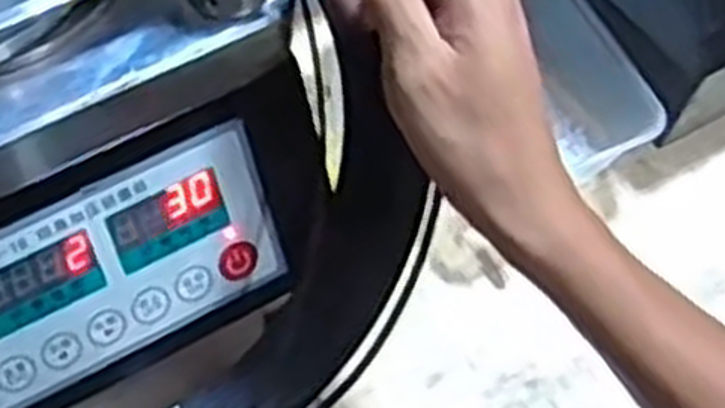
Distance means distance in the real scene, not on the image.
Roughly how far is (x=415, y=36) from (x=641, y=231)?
1.100 feet

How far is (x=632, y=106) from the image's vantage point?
68.3 cm

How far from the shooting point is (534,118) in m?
0.43

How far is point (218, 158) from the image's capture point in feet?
1.64

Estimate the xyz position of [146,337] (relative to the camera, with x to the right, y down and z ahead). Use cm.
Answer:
(-9.9, 6.1, 51.4)

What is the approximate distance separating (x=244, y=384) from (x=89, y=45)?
17.5cm

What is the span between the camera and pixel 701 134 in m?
0.73

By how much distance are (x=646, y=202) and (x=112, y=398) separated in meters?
0.34

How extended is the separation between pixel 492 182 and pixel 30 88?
181 millimetres

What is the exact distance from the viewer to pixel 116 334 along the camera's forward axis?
506 mm

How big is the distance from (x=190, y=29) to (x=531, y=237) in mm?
155

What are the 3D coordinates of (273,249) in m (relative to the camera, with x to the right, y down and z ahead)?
(-0.042, 0.021, 0.529)

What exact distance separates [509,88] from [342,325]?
167 mm

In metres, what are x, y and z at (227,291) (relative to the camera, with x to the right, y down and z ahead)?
(-0.063, 0.041, 0.528)

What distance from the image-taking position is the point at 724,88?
0.74 metres

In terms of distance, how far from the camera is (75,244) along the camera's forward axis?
0.48 m

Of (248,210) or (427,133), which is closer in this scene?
(427,133)

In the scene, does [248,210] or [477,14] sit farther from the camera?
[248,210]

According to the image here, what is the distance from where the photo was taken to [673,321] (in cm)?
43.3

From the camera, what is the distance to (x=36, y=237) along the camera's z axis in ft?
1.53
